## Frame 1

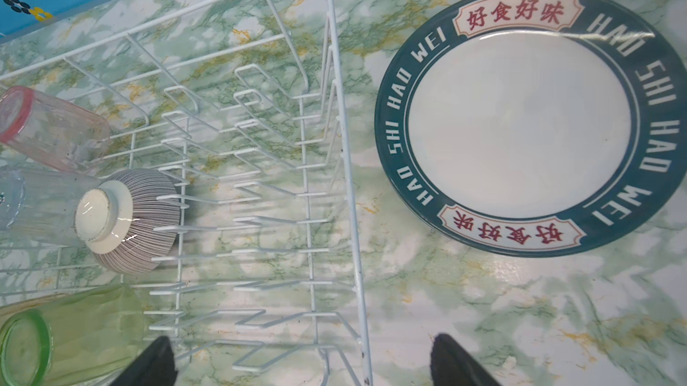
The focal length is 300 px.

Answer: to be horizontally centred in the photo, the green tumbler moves right.
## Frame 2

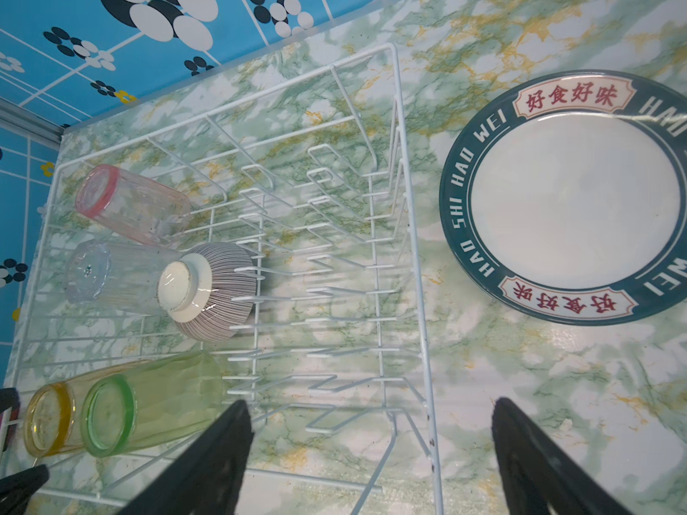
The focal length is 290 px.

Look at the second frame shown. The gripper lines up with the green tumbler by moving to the left.
